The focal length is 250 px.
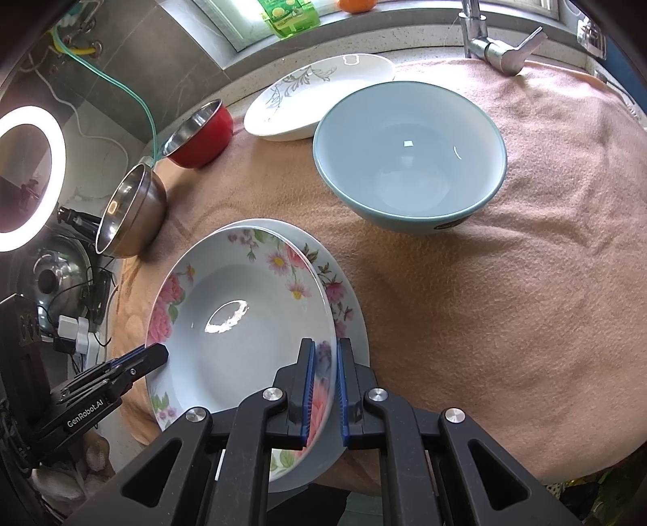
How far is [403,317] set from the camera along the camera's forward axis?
14.4 centimetres

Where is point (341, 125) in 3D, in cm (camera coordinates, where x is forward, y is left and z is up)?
(13.4, -1.0, 9.8)

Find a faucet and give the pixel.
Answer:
[497,44]

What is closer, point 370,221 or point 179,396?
point 370,221

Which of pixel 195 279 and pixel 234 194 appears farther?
pixel 234 194

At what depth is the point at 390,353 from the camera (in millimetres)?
140

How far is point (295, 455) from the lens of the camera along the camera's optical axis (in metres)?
0.106

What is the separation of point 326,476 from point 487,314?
146mm

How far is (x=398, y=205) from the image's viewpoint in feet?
0.462

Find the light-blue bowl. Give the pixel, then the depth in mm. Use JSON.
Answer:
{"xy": [409, 161], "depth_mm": 143}

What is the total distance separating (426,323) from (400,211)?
0.068 meters

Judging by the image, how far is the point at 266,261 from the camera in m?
0.163

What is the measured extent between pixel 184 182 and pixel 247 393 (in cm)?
30.4

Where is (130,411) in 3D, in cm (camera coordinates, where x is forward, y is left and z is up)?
(23.8, 27.5, -18.3)

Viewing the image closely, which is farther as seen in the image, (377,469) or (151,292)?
(151,292)

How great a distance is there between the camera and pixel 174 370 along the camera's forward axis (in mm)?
174

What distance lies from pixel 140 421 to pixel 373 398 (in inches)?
13.35

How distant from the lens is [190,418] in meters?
0.063

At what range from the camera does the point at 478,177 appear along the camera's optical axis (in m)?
0.110
